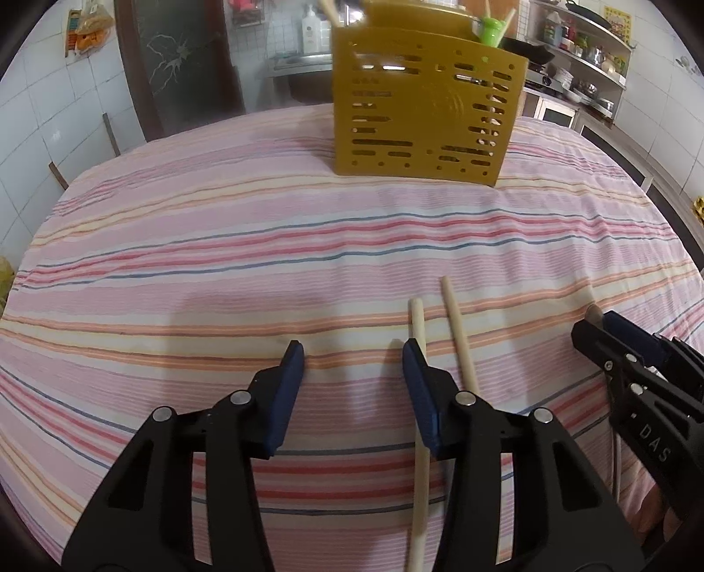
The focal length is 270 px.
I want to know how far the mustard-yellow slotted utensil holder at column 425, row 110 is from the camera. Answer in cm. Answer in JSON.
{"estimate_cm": 17.3}

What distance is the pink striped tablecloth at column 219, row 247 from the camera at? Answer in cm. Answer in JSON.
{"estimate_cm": 16.9}

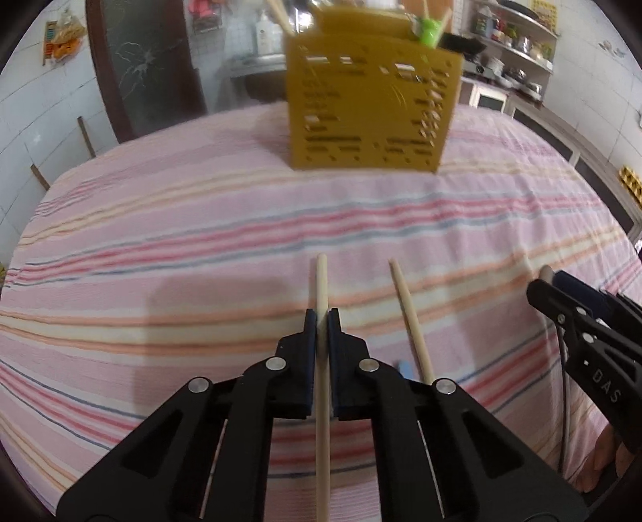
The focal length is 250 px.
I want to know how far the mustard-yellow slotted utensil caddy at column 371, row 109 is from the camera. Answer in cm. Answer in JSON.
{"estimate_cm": 18.0}

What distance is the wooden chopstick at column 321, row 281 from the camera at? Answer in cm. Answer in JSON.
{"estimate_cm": 14.5}

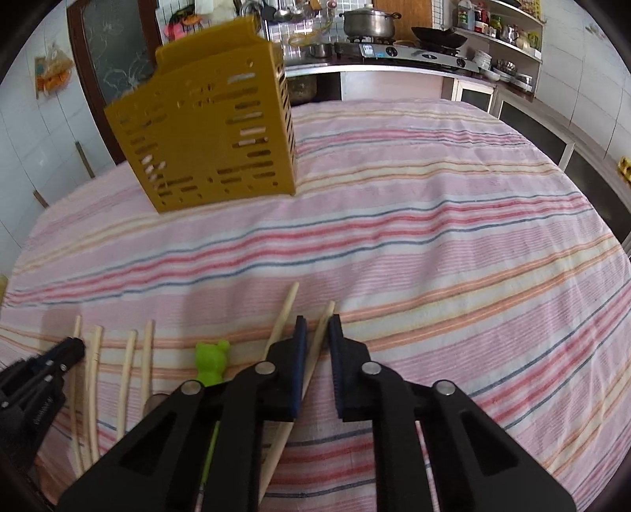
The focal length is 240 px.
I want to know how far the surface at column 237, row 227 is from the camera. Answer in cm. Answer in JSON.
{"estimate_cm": 17.8}

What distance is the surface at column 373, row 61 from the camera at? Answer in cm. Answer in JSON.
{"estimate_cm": 73.9}

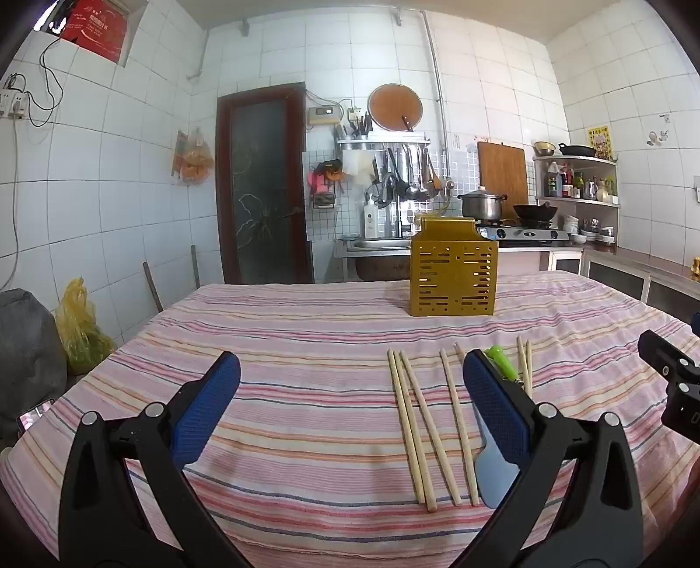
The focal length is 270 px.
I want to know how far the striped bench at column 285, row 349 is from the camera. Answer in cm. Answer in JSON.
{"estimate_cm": 34.9}

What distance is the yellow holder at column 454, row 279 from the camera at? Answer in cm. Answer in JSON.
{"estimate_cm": 42.8}

